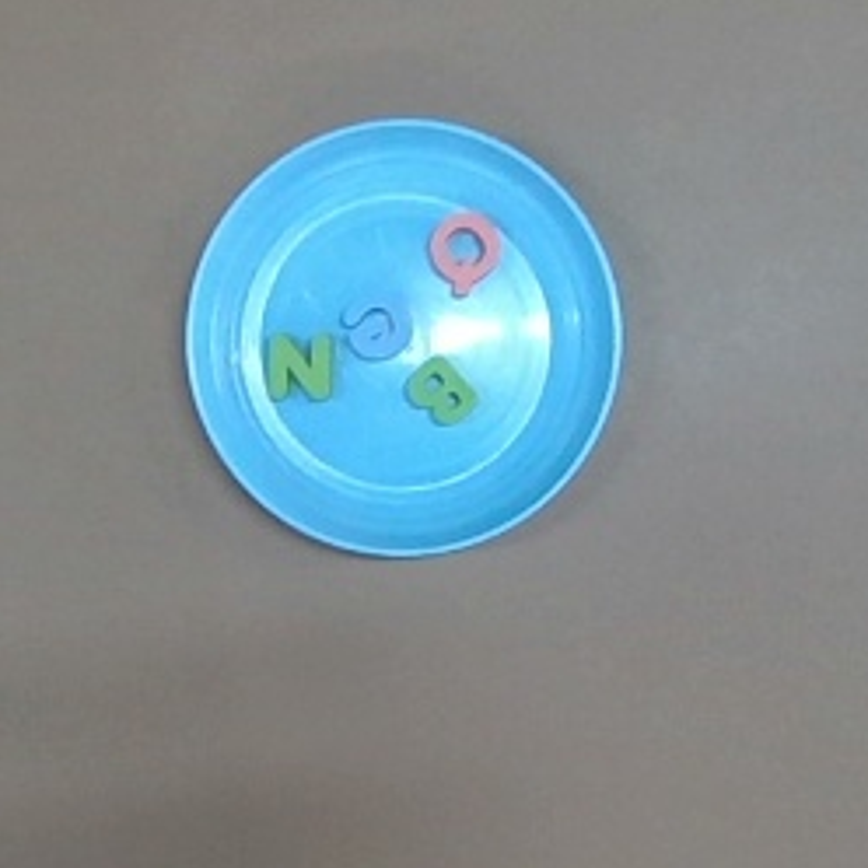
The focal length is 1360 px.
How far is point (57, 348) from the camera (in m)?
0.65
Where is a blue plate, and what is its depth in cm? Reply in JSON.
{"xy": [407, 309], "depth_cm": 63.2}
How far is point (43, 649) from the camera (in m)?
0.65
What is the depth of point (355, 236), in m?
0.63
